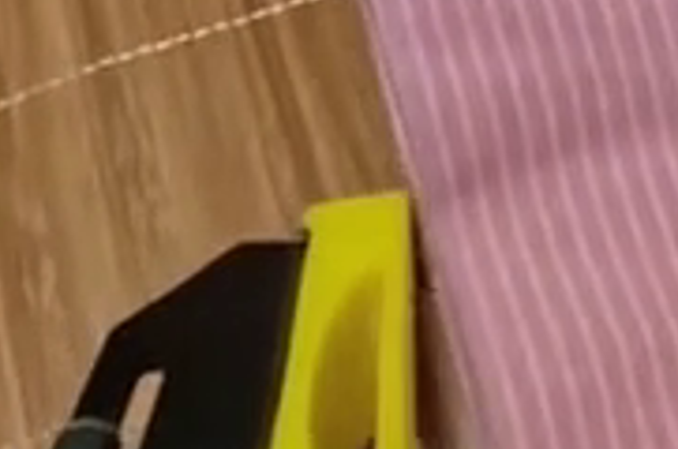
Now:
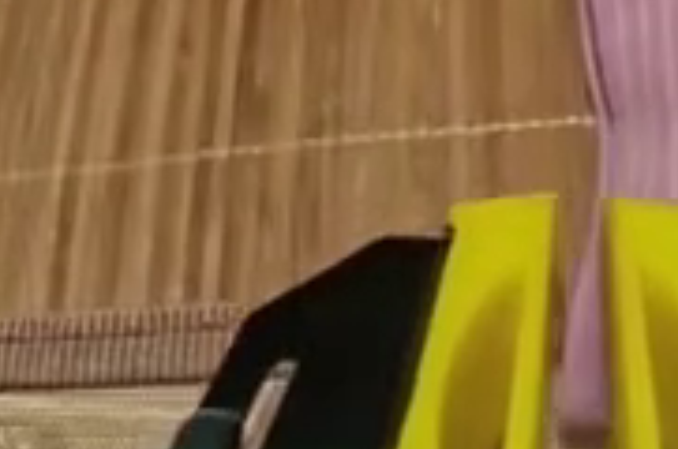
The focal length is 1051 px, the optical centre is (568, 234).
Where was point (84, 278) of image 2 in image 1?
out of view
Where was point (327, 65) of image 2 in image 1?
out of view
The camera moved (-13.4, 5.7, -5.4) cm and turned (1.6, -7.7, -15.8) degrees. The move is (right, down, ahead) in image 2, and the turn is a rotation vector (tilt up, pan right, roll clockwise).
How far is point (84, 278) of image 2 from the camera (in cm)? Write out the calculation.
Match in image 1: out of view, so can't triangulate
Depth: about 28.7 cm
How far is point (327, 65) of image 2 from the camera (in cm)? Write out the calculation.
Match in image 1: out of view, so can't triangulate
Depth: about 30.8 cm
